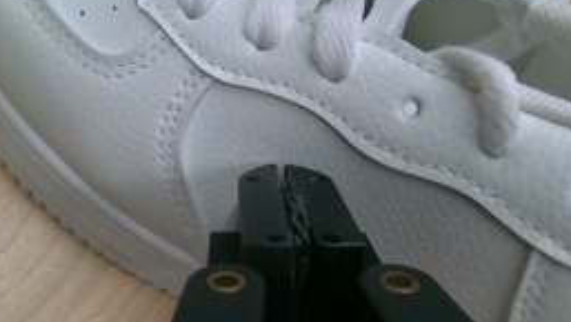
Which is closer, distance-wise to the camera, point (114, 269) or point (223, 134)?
point (223, 134)

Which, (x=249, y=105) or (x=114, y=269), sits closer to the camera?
(x=249, y=105)

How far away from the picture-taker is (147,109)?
11.0 cm

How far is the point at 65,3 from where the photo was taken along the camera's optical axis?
10.8 centimetres

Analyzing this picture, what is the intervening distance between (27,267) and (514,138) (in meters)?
0.123

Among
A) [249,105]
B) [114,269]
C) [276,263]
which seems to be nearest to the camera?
[276,263]

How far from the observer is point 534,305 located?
0.291ft

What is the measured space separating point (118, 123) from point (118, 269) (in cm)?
5.0

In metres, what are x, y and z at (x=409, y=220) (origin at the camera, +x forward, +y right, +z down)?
(0.096, 0.024, 0.012)

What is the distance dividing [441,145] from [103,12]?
0.261 feet

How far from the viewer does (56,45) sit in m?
0.109

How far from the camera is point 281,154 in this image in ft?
0.324

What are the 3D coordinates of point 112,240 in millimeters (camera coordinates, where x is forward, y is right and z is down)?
(127, -48, 22)

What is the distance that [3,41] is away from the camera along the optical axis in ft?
0.362

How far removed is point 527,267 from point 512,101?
31 millimetres

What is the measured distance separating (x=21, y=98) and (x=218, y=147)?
5.5 cm

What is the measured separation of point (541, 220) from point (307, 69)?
51 millimetres

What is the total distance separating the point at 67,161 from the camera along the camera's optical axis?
11.6 centimetres

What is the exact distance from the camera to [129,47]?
0.110m

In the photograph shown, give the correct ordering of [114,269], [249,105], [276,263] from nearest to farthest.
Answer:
1. [276,263]
2. [249,105]
3. [114,269]

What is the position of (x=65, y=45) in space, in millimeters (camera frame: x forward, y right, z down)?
(109, -51, -27)

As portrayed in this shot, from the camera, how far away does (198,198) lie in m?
0.100

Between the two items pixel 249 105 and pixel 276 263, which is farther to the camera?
pixel 249 105
